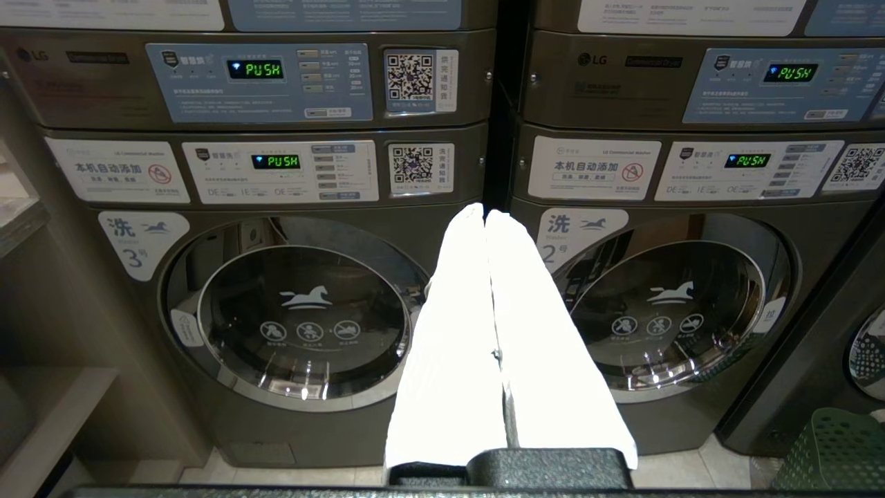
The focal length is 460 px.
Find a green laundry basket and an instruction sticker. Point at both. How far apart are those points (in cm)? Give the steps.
Green laundry basket: pixel (837, 452), depth ≈ 103.6 cm
Instruction sticker: pixel (118, 170), depth ≈ 69.0 cm
Difference in the image plane ≈ 152.4 cm
Depth difference = 103.6 - 69.0 = 34.6 cm
Distance = √(difference in the image plane² + depth difference²) = √(152.4² + 34.6²) = 156.3 cm
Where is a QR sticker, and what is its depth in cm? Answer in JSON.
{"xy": [855, 175], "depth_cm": 74.5}
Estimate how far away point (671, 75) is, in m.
0.621
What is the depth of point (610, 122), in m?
0.665
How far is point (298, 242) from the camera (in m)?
0.790
